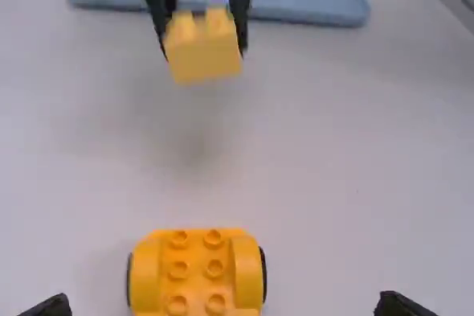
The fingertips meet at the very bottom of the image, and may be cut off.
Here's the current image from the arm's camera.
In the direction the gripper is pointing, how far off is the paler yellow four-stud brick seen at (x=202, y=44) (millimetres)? 83 millimetres
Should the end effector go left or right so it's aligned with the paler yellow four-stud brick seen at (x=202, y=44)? left
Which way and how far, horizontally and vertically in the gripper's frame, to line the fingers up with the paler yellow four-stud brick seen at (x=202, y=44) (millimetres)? 10 millimetres to the left; 72 millimetres up
